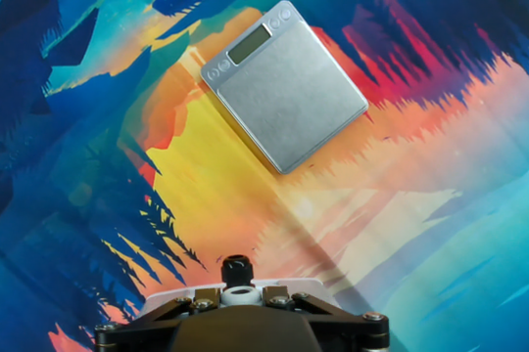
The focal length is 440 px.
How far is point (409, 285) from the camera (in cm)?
45.4
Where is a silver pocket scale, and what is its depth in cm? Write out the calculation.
Location: (283, 87)
Endpoints: (242, 34), (327, 141)
Span in pixels = √((327 - 242)² + (141 - 34)²) = 137 px
Physical span ≈ 12.9 cm
Depth = focal length · physical span / span in pixels = 440 · 12.9 / 137 = 41.4 cm
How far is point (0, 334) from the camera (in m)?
0.435
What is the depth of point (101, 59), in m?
0.420
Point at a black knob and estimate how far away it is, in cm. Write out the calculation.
Location: (237, 273)
Endpoints: (222, 272), (252, 269)
Span in pixels = √((252 - 222)² + (272 - 269)²) = 30 px
Physical span ≈ 2.4 cm
Depth = focal length · physical span / span in pixels = 440 · 2.4 / 30 = 35.2 cm
